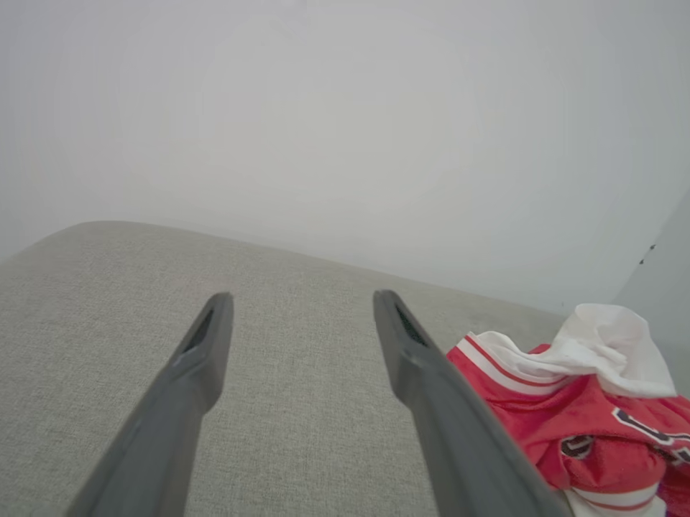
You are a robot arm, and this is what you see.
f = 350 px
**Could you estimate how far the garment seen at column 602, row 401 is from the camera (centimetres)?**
23.5

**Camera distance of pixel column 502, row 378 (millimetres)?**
271

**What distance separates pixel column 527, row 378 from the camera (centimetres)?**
26.4

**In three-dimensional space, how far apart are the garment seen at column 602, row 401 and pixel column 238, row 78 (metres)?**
0.544

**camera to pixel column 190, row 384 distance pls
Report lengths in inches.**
2.8

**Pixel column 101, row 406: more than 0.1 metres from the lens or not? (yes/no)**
yes

